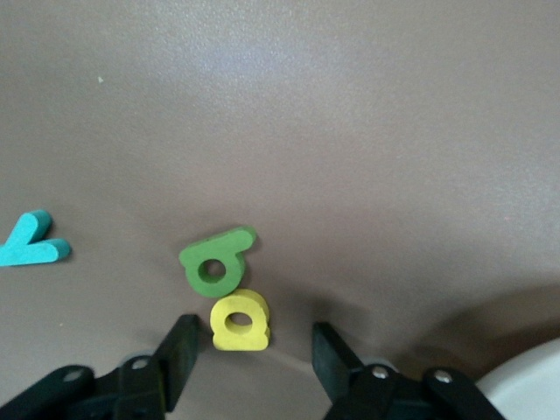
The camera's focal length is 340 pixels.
Measured from the camera, pixel x=338, y=374 is 11.5 cm away.
The distance separating pixel x=11, y=251 and pixel x=338, y=374 is roughly 14.5 cm.
Pixel x=108, y=303 lies at roughly 15.5 cm from the camera.
The distance separating pixel x=462, y=354 and pixel x=277, y=222 is roughly 9.6 cm.
Pixel x=267, y=283 appears at a camera distance of 14.7 cm.
